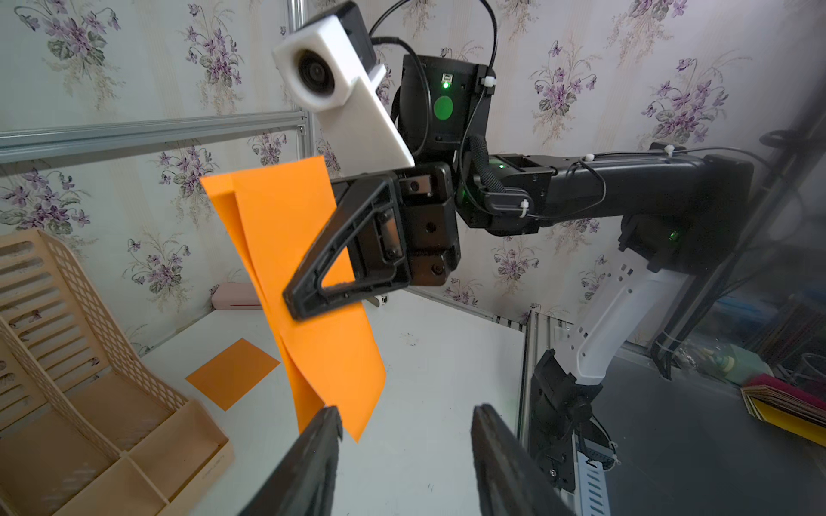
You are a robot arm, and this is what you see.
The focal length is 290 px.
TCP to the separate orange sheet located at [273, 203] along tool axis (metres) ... 0.046
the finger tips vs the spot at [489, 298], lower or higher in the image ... lower
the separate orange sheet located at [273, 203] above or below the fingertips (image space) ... above
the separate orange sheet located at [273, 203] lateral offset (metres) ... 0.052 to the left
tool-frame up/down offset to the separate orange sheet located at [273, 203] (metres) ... 0.054 up
